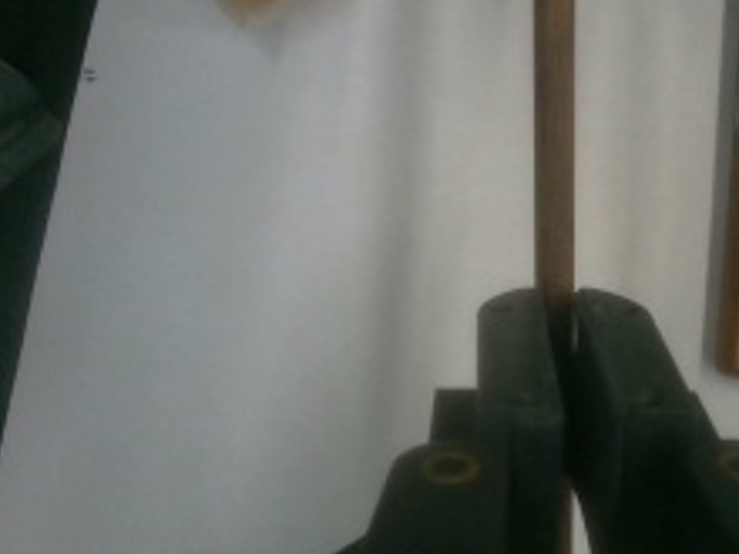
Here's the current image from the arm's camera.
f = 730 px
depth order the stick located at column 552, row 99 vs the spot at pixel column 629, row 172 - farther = the spot at pixel column 629, row 172
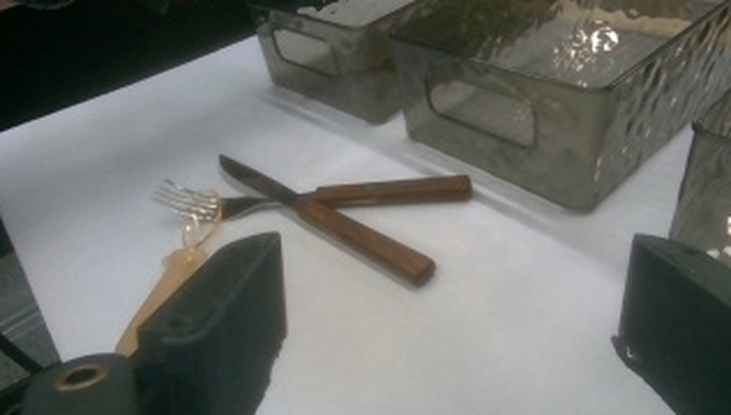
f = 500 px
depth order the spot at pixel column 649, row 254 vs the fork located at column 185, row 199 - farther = the fork located at column 185, row 199
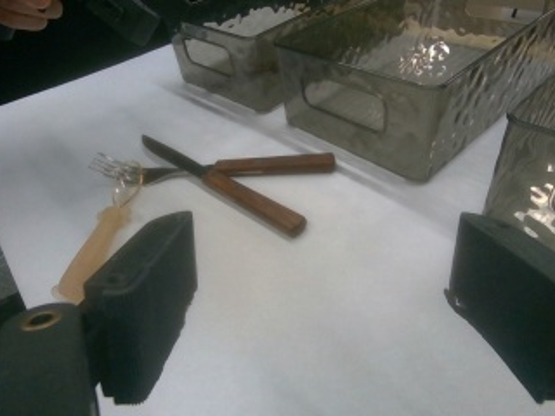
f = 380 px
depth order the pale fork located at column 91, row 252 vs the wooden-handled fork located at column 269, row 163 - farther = the wooden-handled fork
